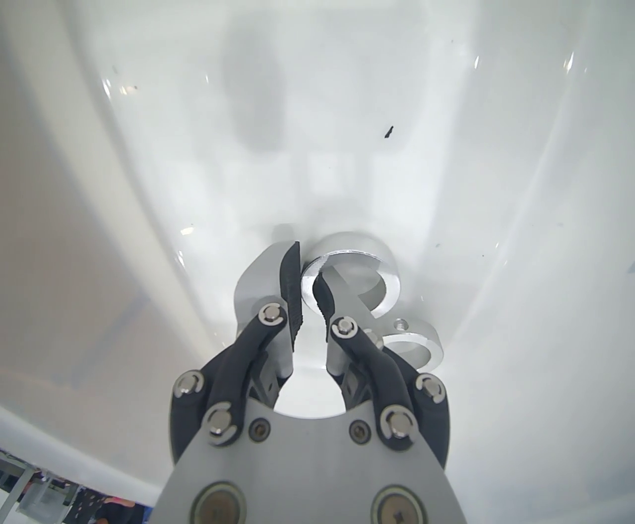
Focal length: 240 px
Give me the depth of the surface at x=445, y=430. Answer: Around 0.062 meters
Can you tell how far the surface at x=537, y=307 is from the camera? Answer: Around 0.128 meters
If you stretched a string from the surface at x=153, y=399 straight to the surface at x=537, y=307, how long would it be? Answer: Around 0.250 meters
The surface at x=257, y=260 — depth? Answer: Around 0.109 meters
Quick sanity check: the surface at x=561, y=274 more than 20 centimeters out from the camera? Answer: No
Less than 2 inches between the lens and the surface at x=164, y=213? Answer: No
